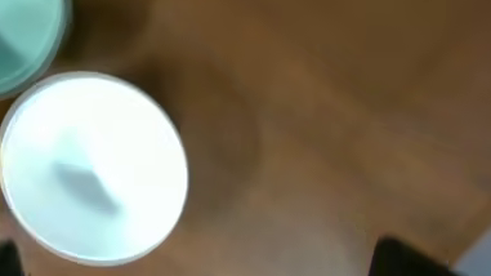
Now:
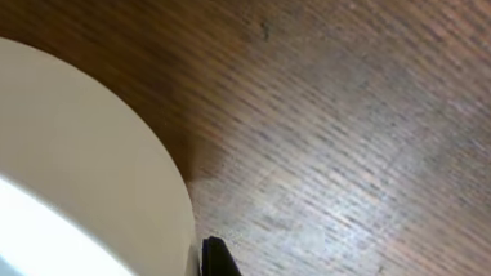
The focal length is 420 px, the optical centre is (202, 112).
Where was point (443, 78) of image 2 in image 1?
[280, 88]
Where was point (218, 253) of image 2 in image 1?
on the gripper
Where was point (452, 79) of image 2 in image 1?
[283, 88]
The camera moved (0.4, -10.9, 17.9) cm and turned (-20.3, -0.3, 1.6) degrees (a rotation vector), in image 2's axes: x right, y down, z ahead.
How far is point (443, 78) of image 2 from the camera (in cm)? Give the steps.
Same point in image 1: (280, 88)
Lens distortion: small
Corrected for the turn = (280, 88) rotated by (20.3, 0.3, -1.6) degrees = (286, -74)
Parallax in x = 286 - 443 = -157 px
Pixels from centre = 286 - 202 = 84 px
Depth = (focal length * move right - pixels from centre * move ahead) / parallax = (420 * 0.4 - 84 * 17.9) / (-157) = (168 - 1503.6) / (-157) = -1335.6 / (-157) = 8.5 cm
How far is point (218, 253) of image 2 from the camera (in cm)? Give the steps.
Same point in image 1: it moves with the camera, so can't triangulate
Depth ≈ 8.3 cm
